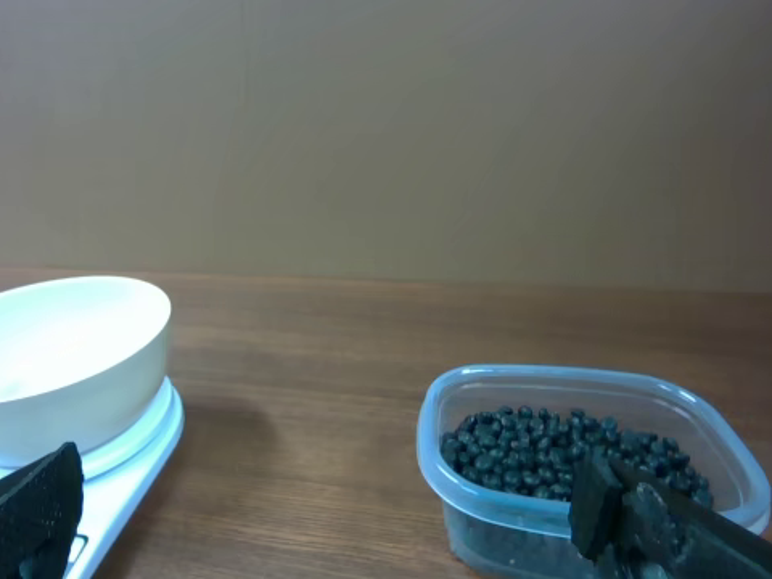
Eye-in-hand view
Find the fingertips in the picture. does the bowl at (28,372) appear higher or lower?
In the picture, the bowl at (28,372) appears higher than the fingertips.
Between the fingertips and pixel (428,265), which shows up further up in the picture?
In the picture, pixel (428,265) appears further up.
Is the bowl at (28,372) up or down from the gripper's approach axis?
For pointing at the bowl at (28,372), the required vertical shift in the gripper's own frame is down.
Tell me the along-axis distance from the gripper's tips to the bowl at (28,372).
I'd say 25.7 cm.
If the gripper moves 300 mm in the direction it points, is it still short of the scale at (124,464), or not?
No.
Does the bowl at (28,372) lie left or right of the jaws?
Left, no doubt.
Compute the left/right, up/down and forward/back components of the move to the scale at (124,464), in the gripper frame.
Go 13.7 cm left, 16.9 cm down and 18.4 cm forward.
